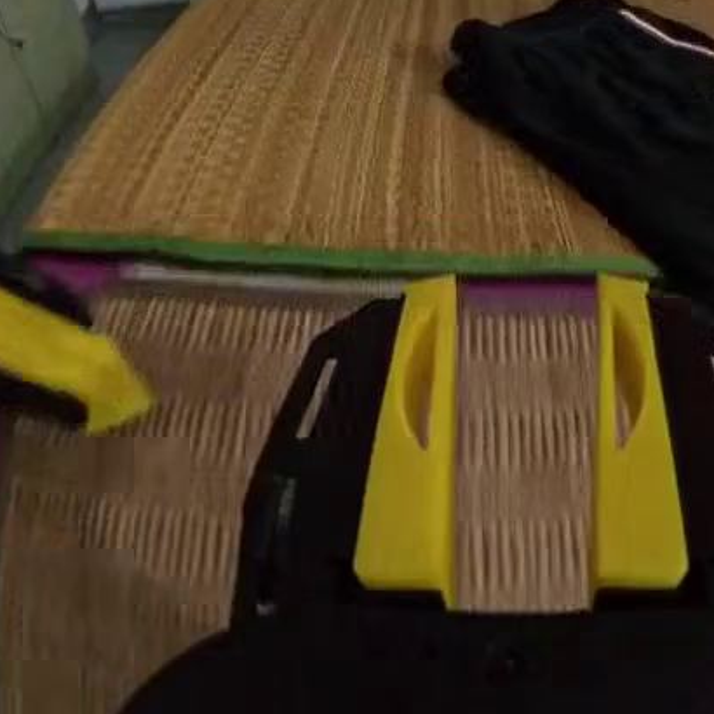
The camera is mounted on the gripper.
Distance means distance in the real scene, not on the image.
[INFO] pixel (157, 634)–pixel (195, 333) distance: 18.0cm
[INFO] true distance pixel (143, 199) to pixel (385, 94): 24.1cm
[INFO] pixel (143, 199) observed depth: 38.6cm
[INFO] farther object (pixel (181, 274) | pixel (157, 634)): Pixel (181, 274)
